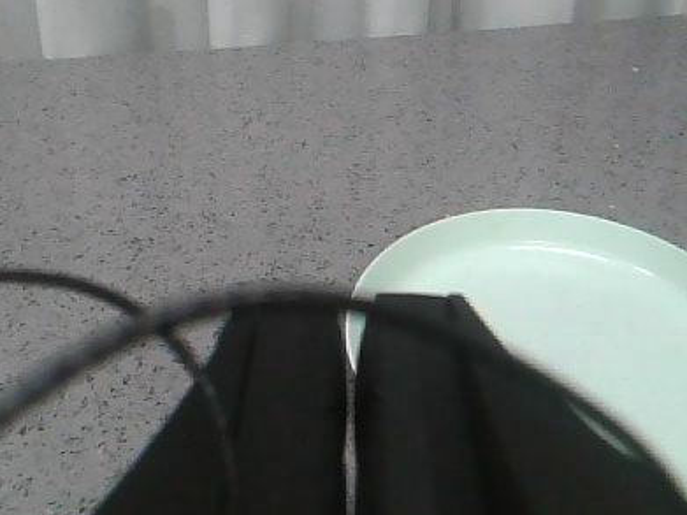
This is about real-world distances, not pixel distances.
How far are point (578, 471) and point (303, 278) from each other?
366 mm

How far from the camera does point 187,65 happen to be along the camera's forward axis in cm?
64.2

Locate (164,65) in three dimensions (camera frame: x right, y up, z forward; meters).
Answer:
(-0.136, 0.145, 0.642)

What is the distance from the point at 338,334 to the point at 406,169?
0.427 m

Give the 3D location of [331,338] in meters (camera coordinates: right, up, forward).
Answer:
(-0.001, -0.009, 0.100)

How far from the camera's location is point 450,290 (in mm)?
423

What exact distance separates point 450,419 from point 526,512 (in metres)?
0.020

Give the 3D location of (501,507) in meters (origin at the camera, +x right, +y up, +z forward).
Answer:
(0.014, -0.022, 0.078)

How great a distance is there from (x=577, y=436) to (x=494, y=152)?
47.0 cm

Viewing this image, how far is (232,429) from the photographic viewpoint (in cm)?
8.4

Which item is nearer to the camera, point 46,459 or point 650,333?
point 46,459

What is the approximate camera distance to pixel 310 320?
0.337ft

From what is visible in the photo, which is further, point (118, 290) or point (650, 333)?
point (118, 290)

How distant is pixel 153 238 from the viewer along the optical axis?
467 mm

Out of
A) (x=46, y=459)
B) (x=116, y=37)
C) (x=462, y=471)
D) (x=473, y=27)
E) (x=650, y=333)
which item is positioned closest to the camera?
(x=462, y=471)

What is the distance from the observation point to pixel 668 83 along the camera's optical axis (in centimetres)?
61.4

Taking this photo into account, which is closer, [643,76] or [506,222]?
[506,222]

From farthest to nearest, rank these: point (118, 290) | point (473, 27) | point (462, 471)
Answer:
1. point (473, 27)
2. point (118, 290)
3. point (462, 471)

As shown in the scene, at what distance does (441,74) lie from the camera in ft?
2.054

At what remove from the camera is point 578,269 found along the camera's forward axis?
1.428ft

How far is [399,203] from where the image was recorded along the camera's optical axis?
0.492 meters

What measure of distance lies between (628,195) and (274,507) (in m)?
0.458

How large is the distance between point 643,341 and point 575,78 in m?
0.285
